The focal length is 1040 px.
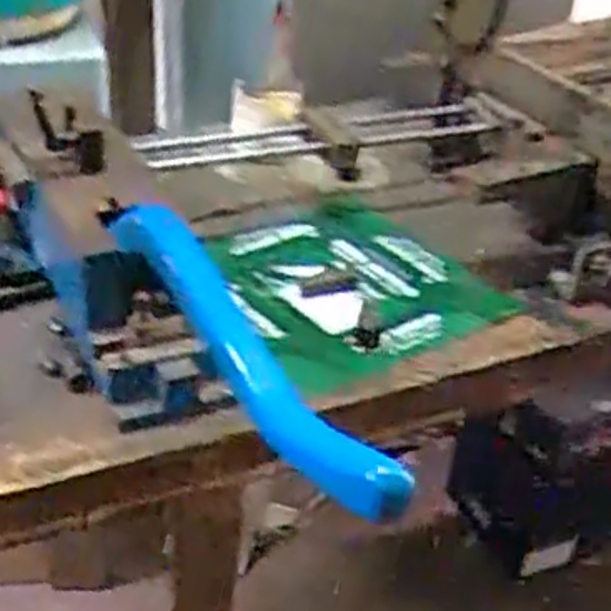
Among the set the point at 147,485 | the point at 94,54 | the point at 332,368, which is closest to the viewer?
the point at 147,485

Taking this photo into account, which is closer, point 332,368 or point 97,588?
point 97,588

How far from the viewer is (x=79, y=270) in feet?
3.273

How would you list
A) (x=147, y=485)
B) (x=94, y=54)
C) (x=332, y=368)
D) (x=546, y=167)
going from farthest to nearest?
1. (x=94, y=54)
2. (x=546, y=167)
3. (x=332, y=368)
4. (x=147, y=485)

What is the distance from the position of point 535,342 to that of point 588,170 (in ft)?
0.624

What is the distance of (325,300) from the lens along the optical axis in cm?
105.8

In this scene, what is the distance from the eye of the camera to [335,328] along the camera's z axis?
104.8 centimetres

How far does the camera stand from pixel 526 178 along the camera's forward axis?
3.631ft

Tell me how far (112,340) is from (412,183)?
0.463 meters

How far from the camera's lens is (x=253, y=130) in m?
1.258

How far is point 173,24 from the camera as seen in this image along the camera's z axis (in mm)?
1898

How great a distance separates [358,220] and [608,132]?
29.7 cm

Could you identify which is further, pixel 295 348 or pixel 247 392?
pixel 295 348

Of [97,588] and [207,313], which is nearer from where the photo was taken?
[207,313]

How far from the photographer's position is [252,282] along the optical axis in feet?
3.563

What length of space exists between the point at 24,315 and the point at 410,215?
1.584 ft

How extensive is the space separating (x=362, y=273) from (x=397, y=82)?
521mm

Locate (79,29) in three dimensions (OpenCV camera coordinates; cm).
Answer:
(-32.0, -38.9, 147.6)

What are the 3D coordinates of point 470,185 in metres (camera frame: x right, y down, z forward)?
(0.179, -0.130, 1.146)

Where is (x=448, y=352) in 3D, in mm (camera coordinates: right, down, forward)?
(143, 47, 1041)

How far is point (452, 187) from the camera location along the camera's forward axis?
1.171 metres

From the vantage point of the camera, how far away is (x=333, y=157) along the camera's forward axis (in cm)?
124.2

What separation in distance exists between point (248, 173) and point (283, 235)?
17.9 centimetres
